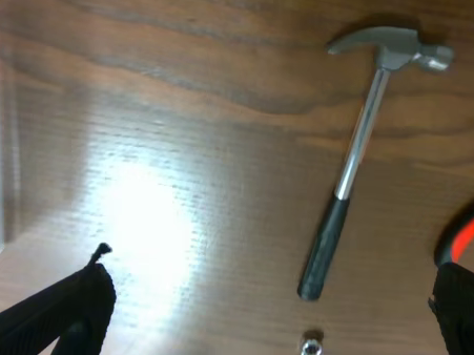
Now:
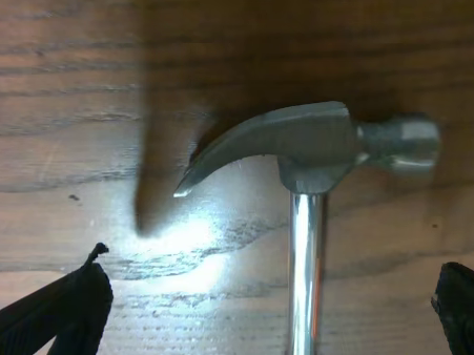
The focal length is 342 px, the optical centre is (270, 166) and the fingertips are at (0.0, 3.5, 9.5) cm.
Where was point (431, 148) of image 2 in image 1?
[448, 60]
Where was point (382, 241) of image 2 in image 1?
[406, 117]
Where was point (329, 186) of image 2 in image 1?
[399, 66]
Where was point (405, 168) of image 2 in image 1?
[434, 67]
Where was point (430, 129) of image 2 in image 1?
[449, 52]
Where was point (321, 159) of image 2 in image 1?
[399, 50]
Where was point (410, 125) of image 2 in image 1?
[441, 48]
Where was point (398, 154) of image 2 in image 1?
[433, 58]
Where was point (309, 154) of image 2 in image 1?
[395, 47]
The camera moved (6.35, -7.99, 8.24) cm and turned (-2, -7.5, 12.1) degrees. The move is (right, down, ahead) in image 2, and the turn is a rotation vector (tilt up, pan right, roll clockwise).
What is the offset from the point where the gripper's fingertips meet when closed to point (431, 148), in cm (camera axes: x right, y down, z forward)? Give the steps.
Match in image 1: (448, 60)
Lens distortion: small
With the camera's turn undone = (448, 60) rotated by (2, 7.5, -12.1) degrees = (481, -5)
Shift in y = -5 − 148 = -153 px
Pixels from centre = -5 − 166 = -171 px
Depth = (focal length × move down − pixels from centre × move ahead) ÷ shift = (342 × (-7.99) − (-171) × 8.24) ÷ (-153) = (-2732.58 − (-1409.04)) ÷ (-153) = -1323.54 ÷ (-153) = 8.7 cm
Right of the camera = (x − centre x) × depth ÷ focal length = (431 − 270) × 8.7 ÷ 342 = 4.1 cm
Down from the camera = (y − centre y) × depth ÷ focal length = (148 − 166) × 8.7 ÷ 342 = -0.5 cm
Offset = (right, down, depth) − fingertips = (4.1, -0.5, 8.7) − (0.0, 3.5, 9.5) = (4.1, -4.0, -0.8) cm
Between the fingers? no
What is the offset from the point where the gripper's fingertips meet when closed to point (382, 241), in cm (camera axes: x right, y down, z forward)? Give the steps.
Match in image 1: (406, 117)
Lens distortion: small
With the camera's turn undone = (406, 117) rotated by (2, 7.5, -12.1) degrees = (446, 67)
Shift in y = 67 − 241 = -174 px
Pixels from centre = 67 − 166 = -99 px
Depth = (focal length × move down − pixels from centre × move ahead) ÷ shift = (342 × (-7.99) − (-99) × 8.24) ÷ (-174) = (-2732.58 − (-815.76)) ÷ (-174) = -1916.82 ÷ (-174) = 11.0 cm
Right of the camera = (x − centre x) × depth ÷ focal length = (382 − 270) × 11.0 ÷ 342 = 3.6 cm
Down from the camera = (y − centre y) × depth ÷ focal length = (241 − 166) × 11.0 ÷ 342 = 2.4 cm
Offset = (right, down, depth) − fingertips = (3.6, 2.4, 11.0) − (0.0, 3.5, 9.5) = (3.6, -1.1, 1.5) cm
Between the fingers? no
